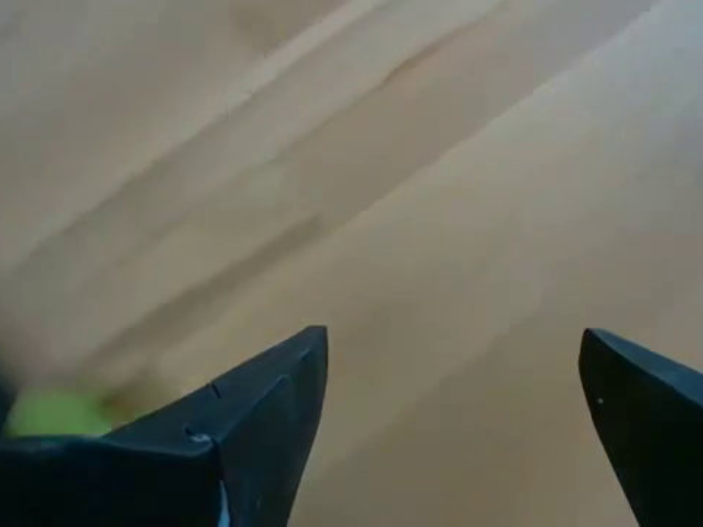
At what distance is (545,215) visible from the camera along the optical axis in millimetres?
250

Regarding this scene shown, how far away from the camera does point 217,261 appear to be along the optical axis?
0.251 metres

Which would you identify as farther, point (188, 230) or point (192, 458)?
point (188, 230)

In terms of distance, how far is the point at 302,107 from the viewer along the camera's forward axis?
0.250 metres

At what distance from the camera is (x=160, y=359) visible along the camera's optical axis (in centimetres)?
25.1

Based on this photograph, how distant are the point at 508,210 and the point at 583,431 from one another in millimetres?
130

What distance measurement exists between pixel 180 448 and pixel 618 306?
0.829 ft

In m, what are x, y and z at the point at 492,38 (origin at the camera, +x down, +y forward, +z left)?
(-0.121, 0.250, -0.076)

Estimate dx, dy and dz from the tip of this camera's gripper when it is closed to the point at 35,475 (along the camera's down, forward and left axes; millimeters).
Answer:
(-2, -66, 47)

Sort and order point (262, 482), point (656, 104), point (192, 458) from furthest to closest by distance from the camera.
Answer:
1. point (656, 104)
2. point (262, 482)
3. point (192, 458)

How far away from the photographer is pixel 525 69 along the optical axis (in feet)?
0.819

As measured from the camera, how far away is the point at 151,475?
57 mm

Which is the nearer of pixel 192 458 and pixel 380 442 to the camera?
pixel 192 458

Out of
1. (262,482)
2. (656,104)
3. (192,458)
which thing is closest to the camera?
(192,458)

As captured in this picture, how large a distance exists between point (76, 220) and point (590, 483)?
30.7cm

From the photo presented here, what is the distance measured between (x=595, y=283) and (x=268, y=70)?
0.208m

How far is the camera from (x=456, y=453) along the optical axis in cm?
25.0

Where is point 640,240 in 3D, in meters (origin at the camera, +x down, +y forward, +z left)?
(-0.013, 0.249, -0.161)

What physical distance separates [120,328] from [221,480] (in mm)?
203

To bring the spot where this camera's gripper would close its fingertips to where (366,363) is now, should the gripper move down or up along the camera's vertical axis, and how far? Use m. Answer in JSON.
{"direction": "down", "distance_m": 0.033}

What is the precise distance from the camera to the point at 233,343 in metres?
0.251

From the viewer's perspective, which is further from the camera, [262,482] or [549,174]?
[549,174]

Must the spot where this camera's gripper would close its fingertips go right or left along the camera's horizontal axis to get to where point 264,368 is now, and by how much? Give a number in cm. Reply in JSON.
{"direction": "left", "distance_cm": 3.6}

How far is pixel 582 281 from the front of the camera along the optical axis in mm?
250

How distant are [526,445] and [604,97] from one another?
0.197 metres

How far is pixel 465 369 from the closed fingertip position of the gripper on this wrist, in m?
0.152

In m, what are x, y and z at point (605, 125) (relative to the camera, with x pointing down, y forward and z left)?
(-0.077, 0.249, -0.140)
